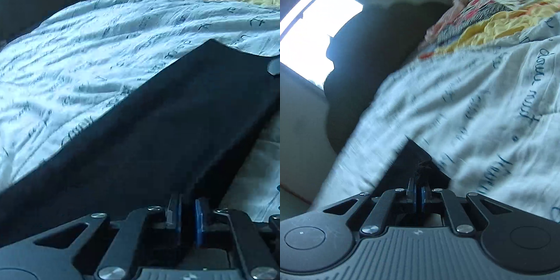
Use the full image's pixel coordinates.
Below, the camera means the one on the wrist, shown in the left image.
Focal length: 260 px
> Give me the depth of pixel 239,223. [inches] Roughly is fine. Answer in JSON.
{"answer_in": 3}
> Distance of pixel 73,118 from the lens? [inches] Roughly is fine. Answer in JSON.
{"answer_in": 11}
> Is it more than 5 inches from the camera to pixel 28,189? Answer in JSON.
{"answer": true}
